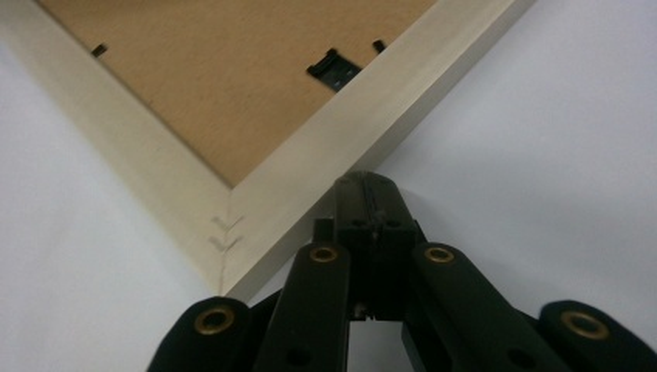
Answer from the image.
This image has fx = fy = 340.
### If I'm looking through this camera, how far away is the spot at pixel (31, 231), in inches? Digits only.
5.1

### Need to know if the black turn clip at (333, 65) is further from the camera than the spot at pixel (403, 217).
yes

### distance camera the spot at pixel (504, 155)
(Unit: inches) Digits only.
4.7

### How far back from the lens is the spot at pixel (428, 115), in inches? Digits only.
4.5

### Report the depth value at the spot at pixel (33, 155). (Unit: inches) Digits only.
5.7

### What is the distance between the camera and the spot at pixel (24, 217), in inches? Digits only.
5.2

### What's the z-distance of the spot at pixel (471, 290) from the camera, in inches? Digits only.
2.3

